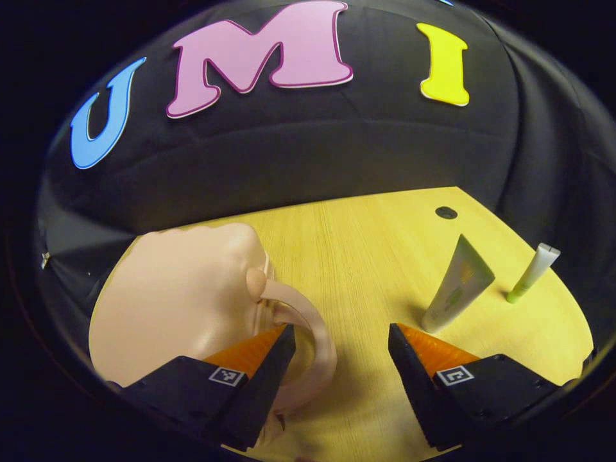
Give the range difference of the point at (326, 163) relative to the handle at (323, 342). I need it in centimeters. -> about 27.8 centimeters
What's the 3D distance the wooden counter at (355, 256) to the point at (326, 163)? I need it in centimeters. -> about 24.7 centimeters
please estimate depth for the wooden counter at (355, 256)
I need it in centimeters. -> about 35.8 centimeters
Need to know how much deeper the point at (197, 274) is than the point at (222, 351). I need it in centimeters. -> about 7.5 centimeters
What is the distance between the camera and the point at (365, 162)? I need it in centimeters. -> about 43.8 centimeters
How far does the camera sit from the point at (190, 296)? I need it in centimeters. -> about 15.2 centimeters
